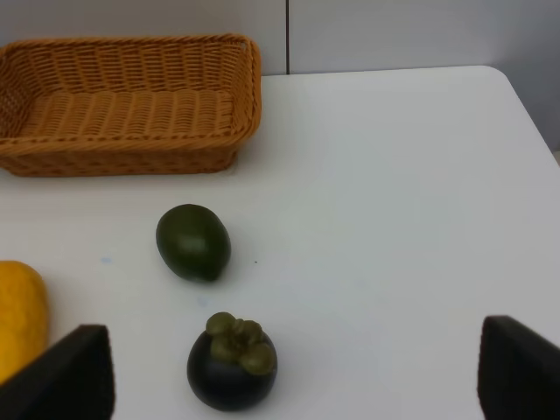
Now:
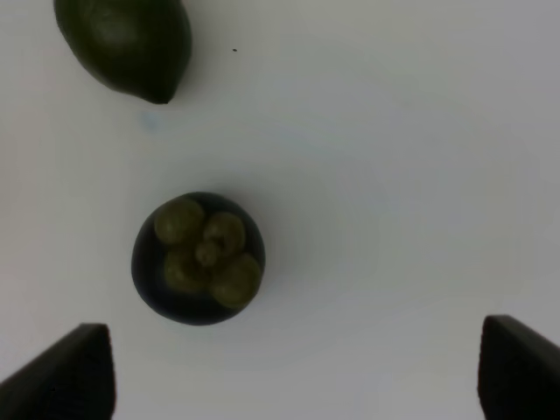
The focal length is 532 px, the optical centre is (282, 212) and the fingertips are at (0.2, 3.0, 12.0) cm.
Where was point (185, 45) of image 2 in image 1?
[227, 248]
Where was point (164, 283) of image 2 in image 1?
[209, 366]
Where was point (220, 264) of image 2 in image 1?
[247, 347]
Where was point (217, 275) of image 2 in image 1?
[245, 353]
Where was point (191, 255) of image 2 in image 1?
[228, 339]
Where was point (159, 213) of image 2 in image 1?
[209, 321]
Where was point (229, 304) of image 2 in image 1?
[253, 370]
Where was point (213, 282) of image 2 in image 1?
[242, 357]
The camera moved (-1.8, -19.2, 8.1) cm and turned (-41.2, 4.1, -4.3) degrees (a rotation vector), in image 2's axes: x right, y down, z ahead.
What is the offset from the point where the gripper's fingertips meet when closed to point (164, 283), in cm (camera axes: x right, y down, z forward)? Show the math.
In image 1: (209, 366)
Lens distortion: small
Corrected for the turn = (209, 366) rotated by (41.2, -4.1, 4.3) degrees = (165, -46)
Parallax in y = -46 − 283 = -329 px
Pixels from centre = -46 − 212 = -258 px
Depth = (focal length × move down − pixels from centre × move ahead) ÷ parallax = (532 × (-19.2) − (-258) × 8.1) ÷ (-329) = (-10214.4 − (-2089.8)) ÷ (-329) = -8124.6 ÷ (-329) = 24.7 cm
Right of the camera = (x − centre x) × depth ÷ focal length = (164 − 282) × 24.7 ÷ 532 = -5.5 cm
Down from the camera = (y − centre y) × depth ÷ focal length = (283 − 212) × 24.7 ÷ 532 = 3.3 cm
From the fingertips = (right, down, depth) − fingertips = (-5.5, 3.3, 24.7) − (0.2, 3.0, 12.0) = (-5.7, 0.3, 12.7) cm
If I closed now, would that point be between the fingertips? no
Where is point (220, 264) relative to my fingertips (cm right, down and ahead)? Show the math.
In image 1: (247, 347)
Lens distortion: small
Corrected for the turn = (247, 347) rotated by (41.2, -4.1, 4.3) degrees = (207, -64)
Parallax in y = -64 − 264 = -328 px
Pixels from centre = -64 − 212 = -276 px
Depth = (focal length × move down − pixels from centre × move ahead) ÷ parallax = (532 × (-19.2) − (-276) × 8.1) ÷ (-328) = (-10214.4 − (-2235.6)) ÷ (-328) = -7978.8 ÷ (-328) = 24.3 cm
Right of the camera = (x − centre x) × depth ÷ focal length = (220 − 282) × 24.3 ÷ 532 = -2.8 cm
Down from the camera = (y − centre y) × depth ÷ focal length = (264 − 212) × 24.3 ÷ 532 = 2.4 cm
From the fingertips = (right, down, depth) − fingertips = (-2.8, 2.4, 24.3) − (0.2, 3.0, 12.0) = (-3.0, -0.6, 12.3) cm
If I closed now, would that point be between the fingertips? no
